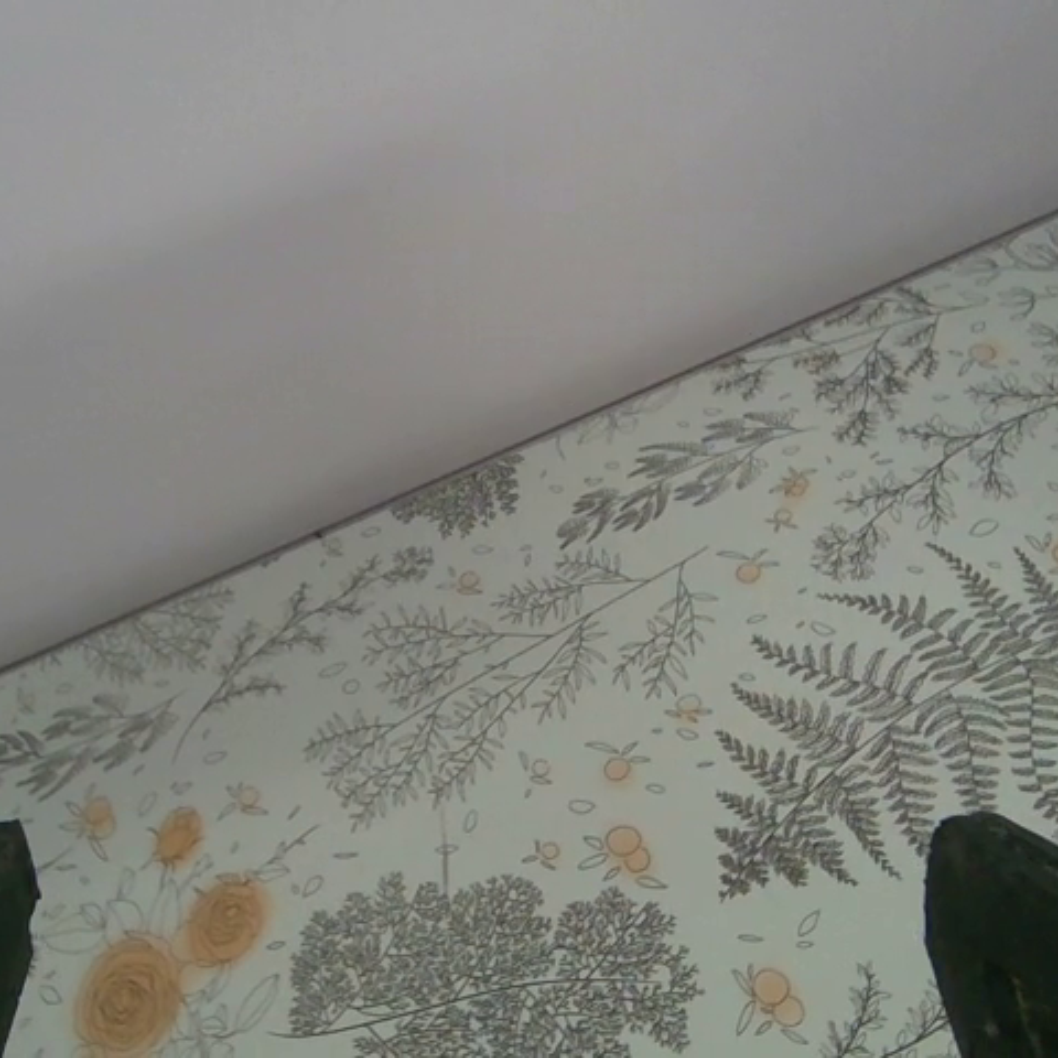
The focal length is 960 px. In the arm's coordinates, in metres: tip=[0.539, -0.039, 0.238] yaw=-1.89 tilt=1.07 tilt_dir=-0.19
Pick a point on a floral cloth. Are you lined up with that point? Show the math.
Floral cloth: at (488, 787)
Going straight down, the gripper lands: below the image
Offset right in the image: about -0.049 m
Offset up in the image: about 0.091 m
Image right, in the arm's axes = (cos(yaw), sin(yaw)) = (cos(-1.89), sin(-1.89)) = (-0.314, -0.949)
Image up, in the arm's axes = (-sin(yaw), cos(yaw)) = (0.949, -0.314)
Move = offset right * image right + offset up * image up = -0.049 * (-0.314, -0.949) + 0.091 * (0.949, -0.314) = (0.102, 0.018) m
New position = tip + move = (0.539, -0.039) + (0.102, 0.018) = (0.641, -0.021) m
Length of the move = sqrt(0.102^2 + 0.018^2) = 0.104 m
Lined up (within 0.02 m)? 0.104 >= 0.02, so no
